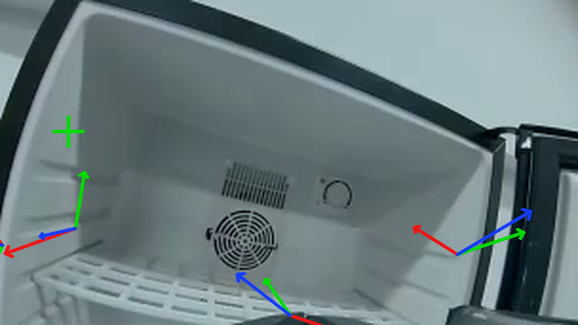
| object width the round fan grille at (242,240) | 3.3 in |
